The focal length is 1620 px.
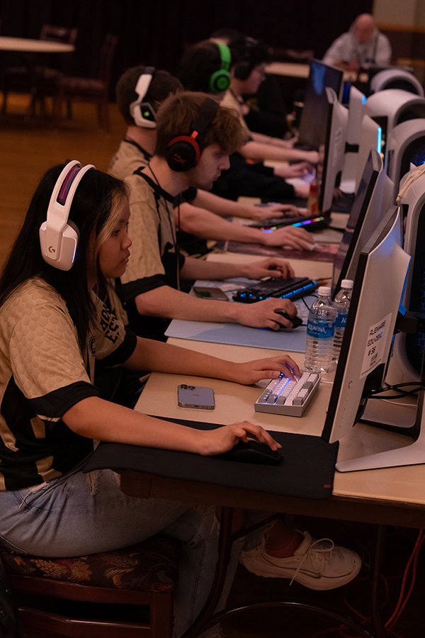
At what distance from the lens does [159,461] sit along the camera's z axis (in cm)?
269

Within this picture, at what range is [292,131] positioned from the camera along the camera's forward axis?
38.6 feet

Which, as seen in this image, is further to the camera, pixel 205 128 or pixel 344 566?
pixel 205 128

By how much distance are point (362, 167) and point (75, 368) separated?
9.38 ft

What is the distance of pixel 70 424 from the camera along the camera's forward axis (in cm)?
280

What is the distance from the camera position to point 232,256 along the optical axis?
215 inches

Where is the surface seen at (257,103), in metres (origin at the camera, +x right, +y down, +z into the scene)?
(0.32, -1.54, 11.53)

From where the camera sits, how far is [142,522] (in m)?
3.09

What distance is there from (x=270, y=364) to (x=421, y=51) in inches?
668

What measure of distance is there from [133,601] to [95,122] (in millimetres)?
17004

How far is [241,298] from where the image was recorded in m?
4.51

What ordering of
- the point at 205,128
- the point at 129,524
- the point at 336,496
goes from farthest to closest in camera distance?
the point at 205,128, the point at 129,524, the point at 336,496

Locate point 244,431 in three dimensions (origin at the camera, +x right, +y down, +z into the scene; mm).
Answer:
(54, 189, 2719)

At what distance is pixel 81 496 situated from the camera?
3045 millimetres

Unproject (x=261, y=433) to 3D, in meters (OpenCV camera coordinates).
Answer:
(0.08, 0.19, 2.75)

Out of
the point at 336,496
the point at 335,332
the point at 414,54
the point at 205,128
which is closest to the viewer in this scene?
the point at 336,496

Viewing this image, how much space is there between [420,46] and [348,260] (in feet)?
55.3

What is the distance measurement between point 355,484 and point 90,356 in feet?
2.74

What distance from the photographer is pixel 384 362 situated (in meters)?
2.77

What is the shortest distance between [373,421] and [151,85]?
2.50 meters

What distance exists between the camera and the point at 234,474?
2651 millimetres

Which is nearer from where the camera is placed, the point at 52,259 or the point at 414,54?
the point at 52,259
